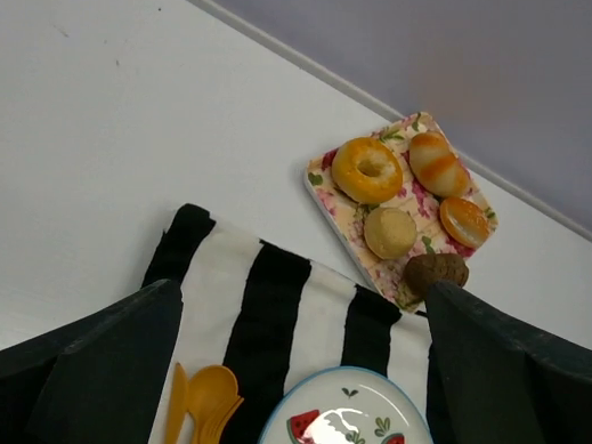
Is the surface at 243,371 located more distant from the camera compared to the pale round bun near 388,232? No.
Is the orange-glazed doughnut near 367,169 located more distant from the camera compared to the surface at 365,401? Yes.
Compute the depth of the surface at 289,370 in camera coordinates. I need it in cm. 40.6 centimetres.
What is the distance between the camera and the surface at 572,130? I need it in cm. 66.3 centimetres.
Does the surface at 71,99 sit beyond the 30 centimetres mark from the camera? Yes.
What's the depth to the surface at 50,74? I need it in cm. 41.5 centimetres.
